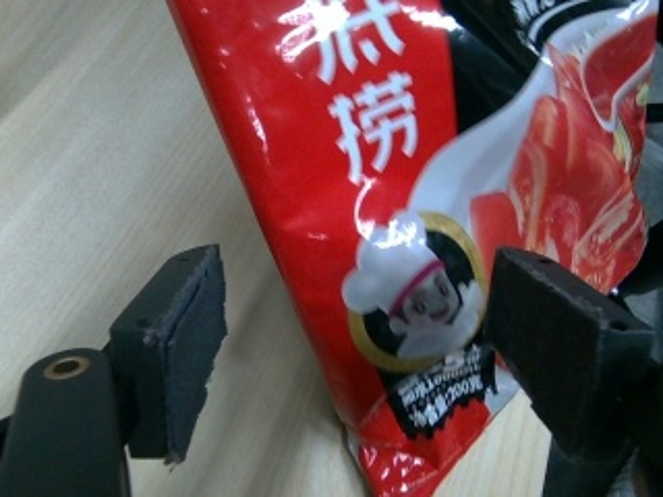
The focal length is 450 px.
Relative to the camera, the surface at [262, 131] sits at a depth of 8.1 cm.
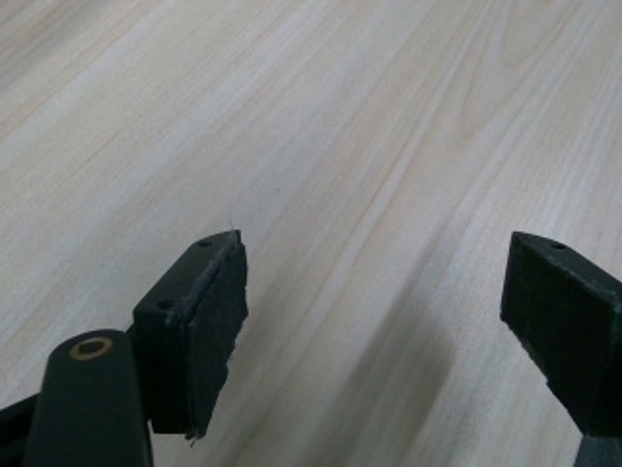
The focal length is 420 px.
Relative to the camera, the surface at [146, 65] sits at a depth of 14.8 cm.
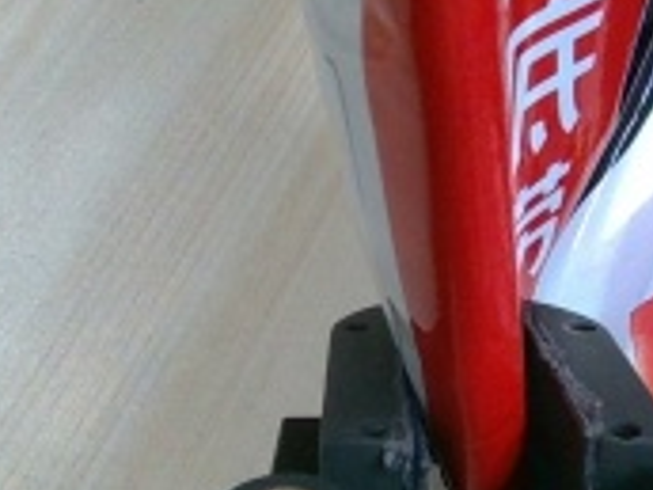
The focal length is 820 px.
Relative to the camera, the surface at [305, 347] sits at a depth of 16.4 cm.
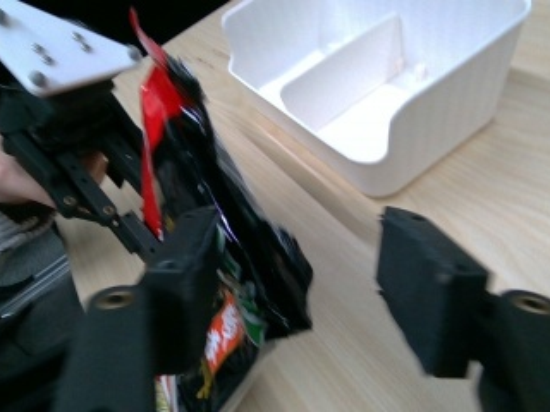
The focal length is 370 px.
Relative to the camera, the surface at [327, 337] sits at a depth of 23.8 cm.
